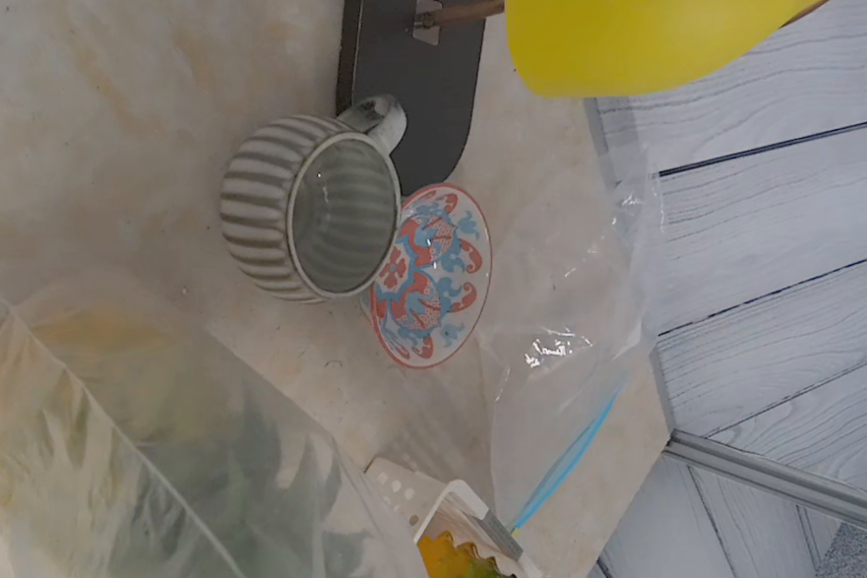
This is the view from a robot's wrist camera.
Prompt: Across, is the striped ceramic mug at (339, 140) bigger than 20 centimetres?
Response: No.

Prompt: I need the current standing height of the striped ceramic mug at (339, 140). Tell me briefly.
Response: The striped ceramic mug at (339, 140) stands 7.4 centimetres high.

